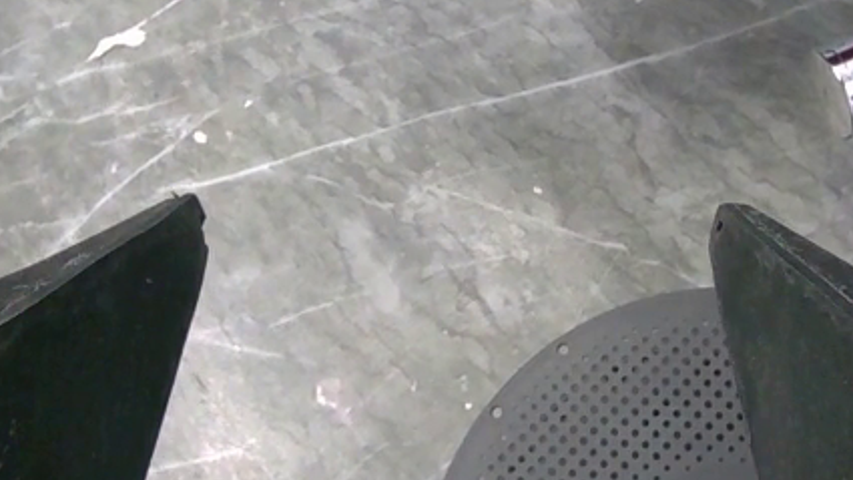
Where, left or right, would the grey spool at [603, 464] be in a top-bottom flipped copy of the picture?
right
The grey spool at [603, 464] would fall on which page of a book spread, left or right, if the image is printed as-is?
right
